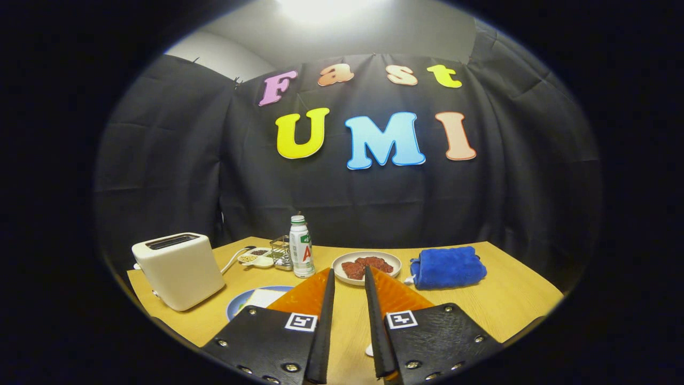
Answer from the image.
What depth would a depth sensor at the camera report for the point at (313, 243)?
83.7 cm
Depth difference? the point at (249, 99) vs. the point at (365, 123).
13.5 cm
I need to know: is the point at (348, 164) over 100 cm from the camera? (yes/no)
No
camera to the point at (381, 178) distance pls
76.4 cm
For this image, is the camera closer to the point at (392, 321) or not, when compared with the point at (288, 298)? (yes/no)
Yes
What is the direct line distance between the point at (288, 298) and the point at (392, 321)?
6.5 cm
